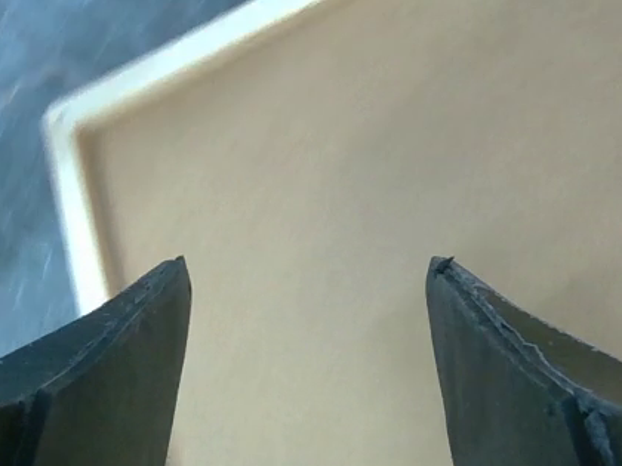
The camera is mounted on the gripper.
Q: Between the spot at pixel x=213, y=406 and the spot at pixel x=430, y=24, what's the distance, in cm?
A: 17.3
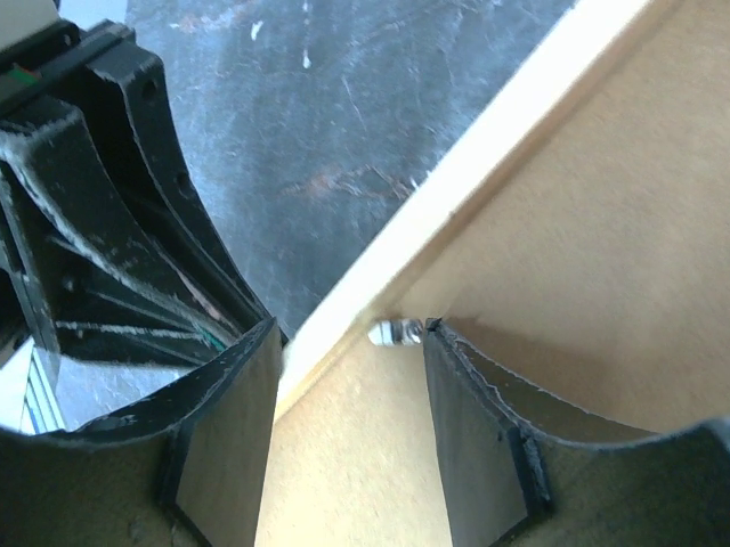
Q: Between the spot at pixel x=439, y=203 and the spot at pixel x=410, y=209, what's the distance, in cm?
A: 1.1
